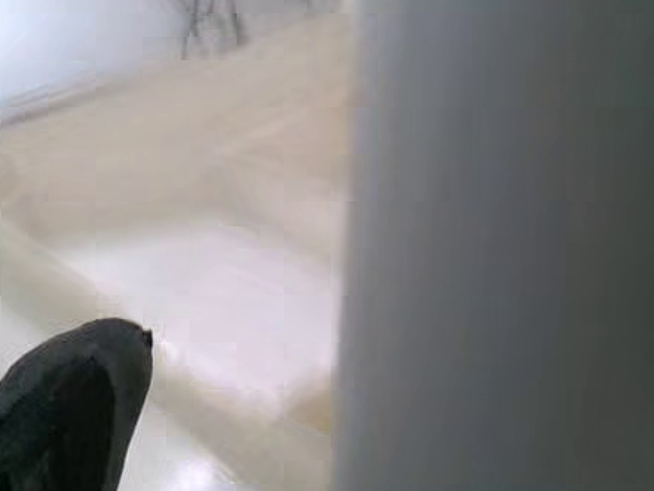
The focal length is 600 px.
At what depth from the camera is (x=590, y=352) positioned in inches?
1.91

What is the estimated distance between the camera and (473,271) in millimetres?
54

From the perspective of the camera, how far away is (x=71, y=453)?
67mm

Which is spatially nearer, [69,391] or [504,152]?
[504,152]

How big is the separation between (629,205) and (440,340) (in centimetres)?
2.3

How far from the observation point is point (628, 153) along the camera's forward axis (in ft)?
0.149

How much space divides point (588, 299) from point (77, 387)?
0.196ft

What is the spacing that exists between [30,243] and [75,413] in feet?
0.719

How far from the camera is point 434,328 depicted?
2.41 inches

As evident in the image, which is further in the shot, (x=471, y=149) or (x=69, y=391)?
(x=69, y=391)

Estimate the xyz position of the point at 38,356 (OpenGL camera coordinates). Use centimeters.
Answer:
(-4.0, -1.5, -7.9)

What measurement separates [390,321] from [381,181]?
0.052 feet

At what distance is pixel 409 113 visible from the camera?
0.060 metres

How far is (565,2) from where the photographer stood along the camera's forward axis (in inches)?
1.81

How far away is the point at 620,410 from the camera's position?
5.1cm

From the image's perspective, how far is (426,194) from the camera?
5.9 centimetres

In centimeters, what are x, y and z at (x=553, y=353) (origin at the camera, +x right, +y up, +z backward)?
(1.8, -0.9, -5.0)

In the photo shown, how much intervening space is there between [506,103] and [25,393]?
0.061 metres

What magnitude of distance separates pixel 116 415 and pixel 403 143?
0.054 metres

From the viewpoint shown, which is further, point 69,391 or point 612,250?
point 69,391

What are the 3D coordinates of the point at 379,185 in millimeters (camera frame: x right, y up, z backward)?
(6, 7, -69)
